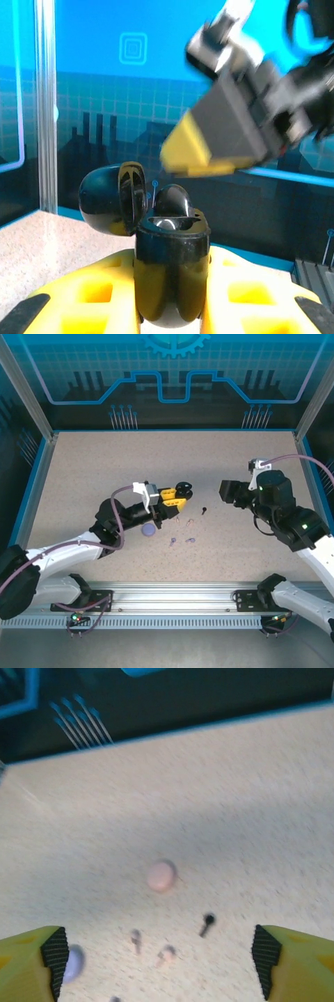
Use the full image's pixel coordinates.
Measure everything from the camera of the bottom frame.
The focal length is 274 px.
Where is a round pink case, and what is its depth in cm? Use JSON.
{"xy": [161, 875], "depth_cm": 43.4}
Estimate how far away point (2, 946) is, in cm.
7.3
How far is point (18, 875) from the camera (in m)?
0.578
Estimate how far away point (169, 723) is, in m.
0.649
